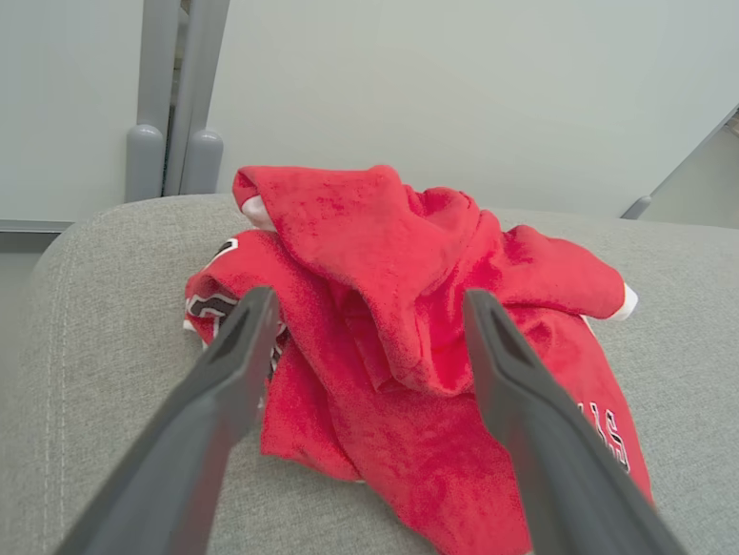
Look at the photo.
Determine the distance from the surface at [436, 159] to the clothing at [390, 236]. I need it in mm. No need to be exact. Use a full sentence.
The direct distance between the surface at [436, 159] and the clothing at [390, 236] works out to 594 mm.
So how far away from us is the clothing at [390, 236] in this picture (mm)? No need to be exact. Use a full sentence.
Seen from the camera, the clothing at [390, 236] lies at a depth of 175 mm.
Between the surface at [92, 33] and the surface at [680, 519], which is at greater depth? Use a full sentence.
As for the surface at [92, 33] and the surface at [680, 519], the farther away is the surface at [92, 33].
